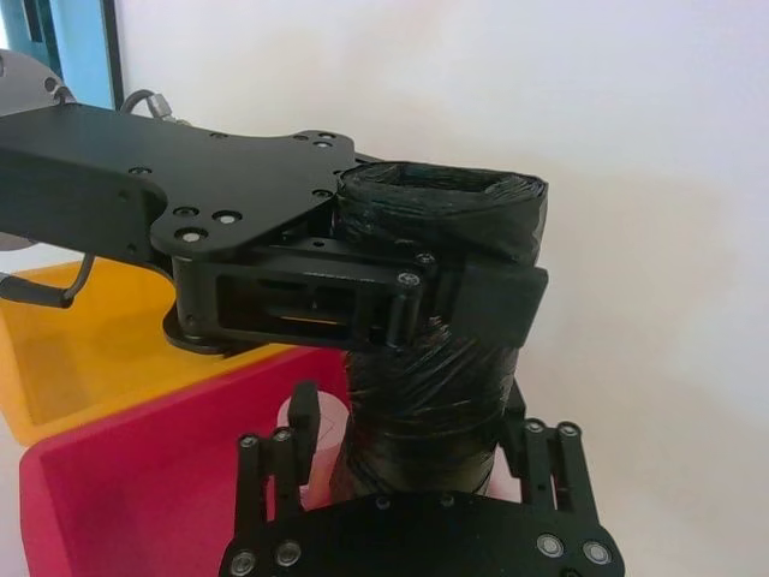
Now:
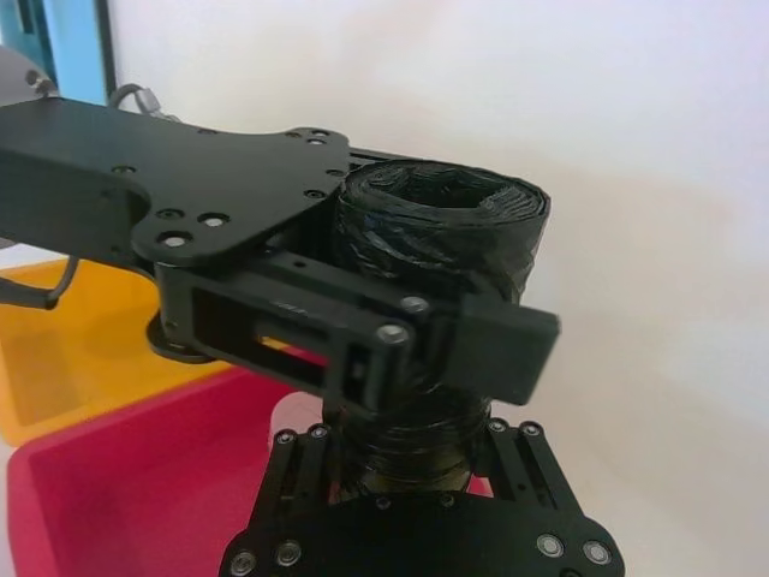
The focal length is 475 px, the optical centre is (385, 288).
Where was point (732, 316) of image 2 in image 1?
[731, 316]
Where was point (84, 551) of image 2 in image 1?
[94, 549]
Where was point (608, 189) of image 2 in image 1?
[608, 191]
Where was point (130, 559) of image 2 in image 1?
[139, 557]
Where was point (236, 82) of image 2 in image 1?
[241, 87]
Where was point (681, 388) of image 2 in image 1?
[682, 388]
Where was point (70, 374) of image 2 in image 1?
[79, 376]
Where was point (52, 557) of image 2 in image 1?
[64, 554]
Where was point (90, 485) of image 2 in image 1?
[100, 484]
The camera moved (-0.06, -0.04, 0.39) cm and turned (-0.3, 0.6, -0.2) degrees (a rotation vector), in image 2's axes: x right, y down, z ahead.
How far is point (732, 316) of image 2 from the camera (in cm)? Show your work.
Match in image 1: (731, 316)
Lens distortion: small
Corrected for the turn = (731, 316) rotated by (0.3, -0.6, 0.2) degrees = (723, 314)
Shift in x = 723 - 732 = -9 px, too small to triangulate
Estimated depth ≈ 19.6 cm
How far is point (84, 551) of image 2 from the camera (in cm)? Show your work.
Match in image 1: (94, 549)
Lens distortion: small
Corrected for the turn = (94, 549) rotated by (0.3, -0.6, 0.2) degrees = (87, 546)
Shift in y = 546 - 551 = -5 px, too small to triangulate
Estimated depth ≈ 29.9 cm
